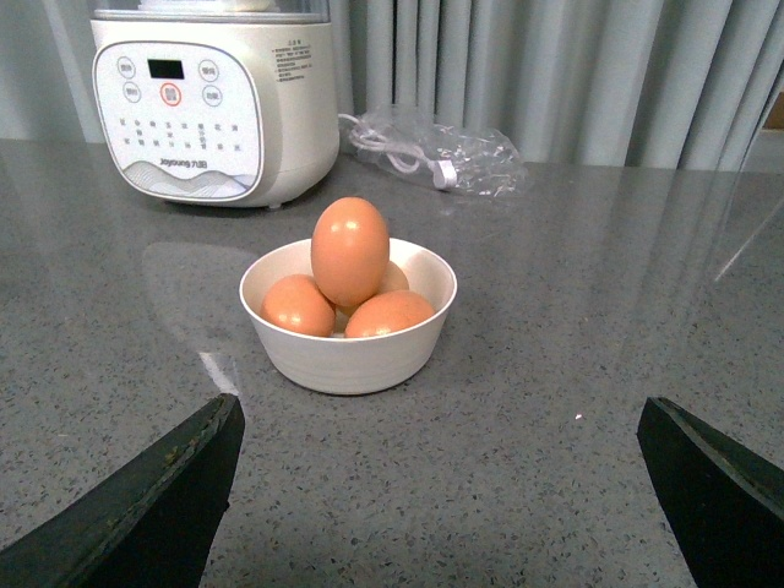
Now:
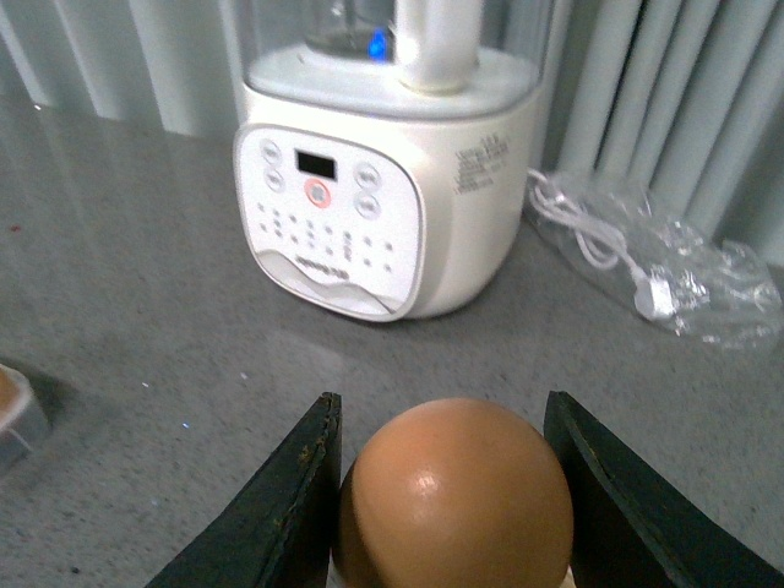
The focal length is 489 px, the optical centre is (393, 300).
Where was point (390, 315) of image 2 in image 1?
[246, 192]
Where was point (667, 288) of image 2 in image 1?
[450, 163]
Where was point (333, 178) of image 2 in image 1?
[182, 77]
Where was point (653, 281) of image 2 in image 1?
[441, 162]
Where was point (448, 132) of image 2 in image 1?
[264, 31]
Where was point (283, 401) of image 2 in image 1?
[168, 260]
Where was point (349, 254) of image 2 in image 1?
[204, 143]
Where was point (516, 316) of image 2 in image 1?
hidden
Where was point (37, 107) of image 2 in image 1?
out of view
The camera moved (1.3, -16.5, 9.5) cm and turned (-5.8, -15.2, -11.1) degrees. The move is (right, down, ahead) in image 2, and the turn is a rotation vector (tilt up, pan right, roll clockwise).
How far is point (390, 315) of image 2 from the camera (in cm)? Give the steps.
In image 1: (246, 192)
Lens distortion: small
With the camera's turn undone = (246, 192) rotated by (5.8, 15.2, 11.1) degrees = (405, 130)
Disparity in y = 130 - 315 = -185 px
Pixels from centre = 130 - 300 = -170 px
Depth = (focal length * move down - pixels from centre * move ahead) / disparity = (489 * (-16.5) - (-170) * 9.5) / (-185) = (-8068.5 - (-1615)) / (-185) = -6453.5 / (-185) = 34.9 cm
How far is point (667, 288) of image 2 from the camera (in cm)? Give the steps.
In image 1: (450, 163)
Lens distortion: small
With the camera's turn undone = (450, 163) rotated by (5.8, 15.2, 11.1) degrees = (627, 123)
Disparity in y = 123 - 288 = -165 px
Pixels from centre = 123 - 300 = -177 px
Depth = (focal length * move down - pixels from centre * move ahead) / disparity = (489 * (-16.5) - (-177) * 9.5) / (-165) = (-8068.5 - (-1681.5)) / (-165) = -6387 / (-165) = 38.7 cm
